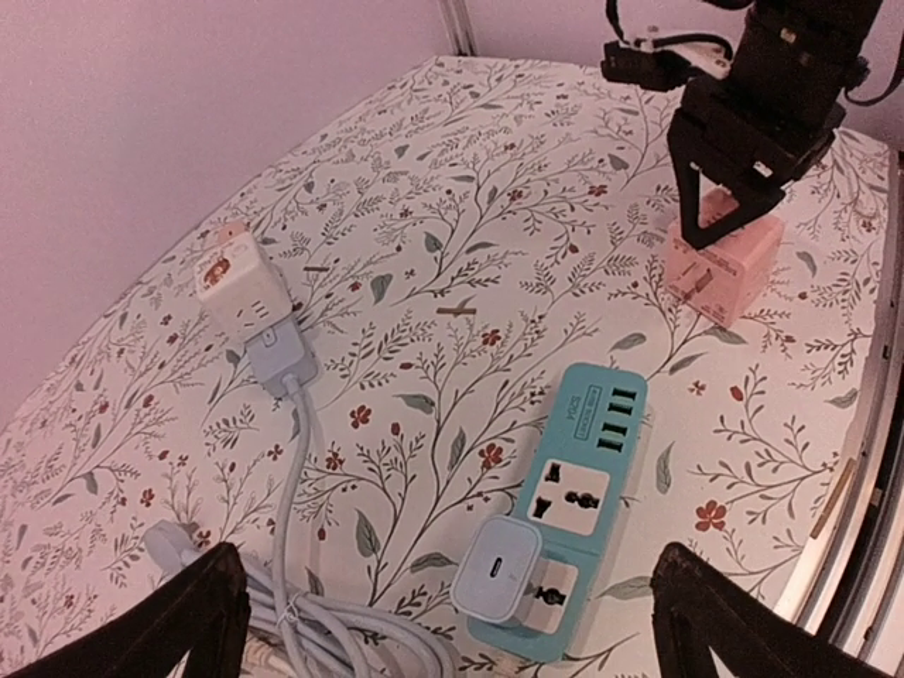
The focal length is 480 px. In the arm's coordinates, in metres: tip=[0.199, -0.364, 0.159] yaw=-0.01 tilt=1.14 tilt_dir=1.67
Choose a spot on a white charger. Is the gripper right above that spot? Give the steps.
White charger: pixel (497, 571)
Going straight down, the gripper lands at: (504, 617)
Error right in the image ≈ -0.002 m
Error up in the image ≈ 0.019 m
Image right, in the arm's axes = (cos(yaw), sin(yaw)) = (cos(-0.01), sin(-0.01)) = (1.000, -0.010)
Image up, in the arm's axes = (-sin(yaw), cos(yaw)) = (0.010, 1.000)
Move = error right * image right + error up * image up = -0.002 * (1.000, -0.010) + 0.019 * (0.010, 1.000) = (-0.002, 0.019) m
Goal = tip + move = (0.199, -0.364) + (-0.002, 0.019) = (0.197, -0.345) m
Length of the move = sqrt((-0.002)^2 + 0.019^2) = 0.019 m
Lined up (within 0.02 m)? 0.019 < 0.02, so yes
